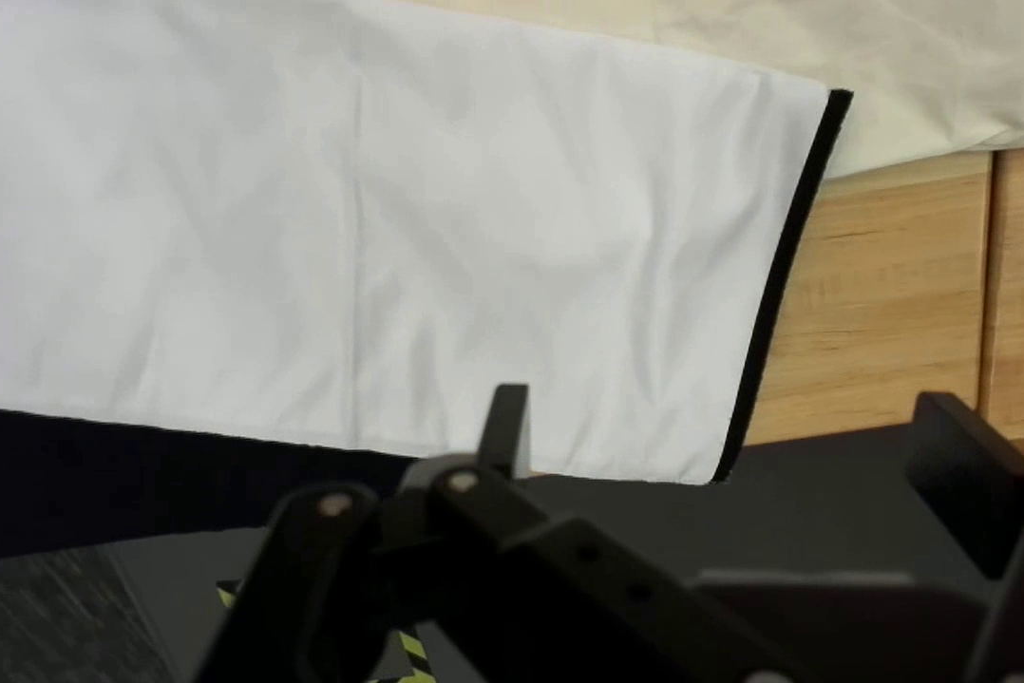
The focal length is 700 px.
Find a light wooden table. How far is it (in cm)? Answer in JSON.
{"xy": [881, 303], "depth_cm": 46.3}
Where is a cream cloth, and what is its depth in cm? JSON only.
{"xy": [900, 85], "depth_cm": 40.2}
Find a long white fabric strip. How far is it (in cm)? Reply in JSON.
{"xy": [520, 209], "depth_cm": 43.3}
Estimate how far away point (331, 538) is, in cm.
9.7
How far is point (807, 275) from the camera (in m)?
0.454
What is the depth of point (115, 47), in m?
0.394
